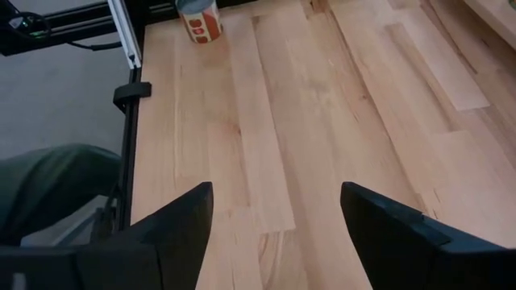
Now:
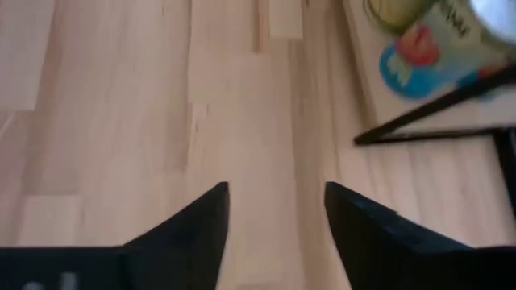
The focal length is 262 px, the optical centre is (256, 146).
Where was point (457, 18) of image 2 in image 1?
out of view
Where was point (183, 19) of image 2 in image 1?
[375, 120]
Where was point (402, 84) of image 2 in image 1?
out of view
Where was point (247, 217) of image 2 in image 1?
out of view
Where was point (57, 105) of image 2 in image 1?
[311, 220]
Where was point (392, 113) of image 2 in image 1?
out of view
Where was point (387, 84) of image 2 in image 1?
out of view
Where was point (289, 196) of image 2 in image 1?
out of view
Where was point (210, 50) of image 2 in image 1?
[410, 140]
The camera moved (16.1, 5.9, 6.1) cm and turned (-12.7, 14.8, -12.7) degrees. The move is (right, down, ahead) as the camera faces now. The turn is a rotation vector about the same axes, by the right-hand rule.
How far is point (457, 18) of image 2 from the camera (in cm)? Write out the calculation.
Same point in image 1: out of view, so can't triangulate
Estimated depth ≈ 18.9 cm
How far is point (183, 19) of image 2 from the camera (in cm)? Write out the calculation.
Same point in image 1: (375, 120)
Lens distortion: small
With the camera's turn undone = (375, 120) rotated by (12.7, -14.8, 12.7) degrees = (312, 83)
Disparity in x = 312 - 183 = 129 px
Pixels from centre = 312 - 256 = 56 px
Depth = (focal length · move right - pixels from centre · move ahead) / disparity = (262 · 16.1 - 56 · 6.1) / 129 = (4218.2 - 341.6) / 129 = 3876.6 / 129 = 30.1 cm
